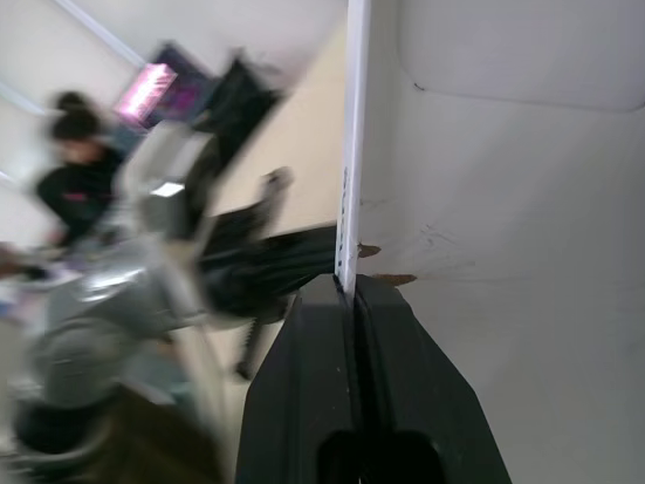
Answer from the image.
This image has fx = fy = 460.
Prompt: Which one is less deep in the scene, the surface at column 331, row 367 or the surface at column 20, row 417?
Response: surface at column 331, row 367

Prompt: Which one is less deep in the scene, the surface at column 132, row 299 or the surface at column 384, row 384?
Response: surface at column 384, row 384

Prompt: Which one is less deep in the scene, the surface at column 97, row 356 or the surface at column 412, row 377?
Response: surface at column 412, row 377

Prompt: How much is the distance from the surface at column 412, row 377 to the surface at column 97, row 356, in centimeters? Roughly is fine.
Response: 27

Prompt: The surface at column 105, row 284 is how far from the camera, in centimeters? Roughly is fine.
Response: 27

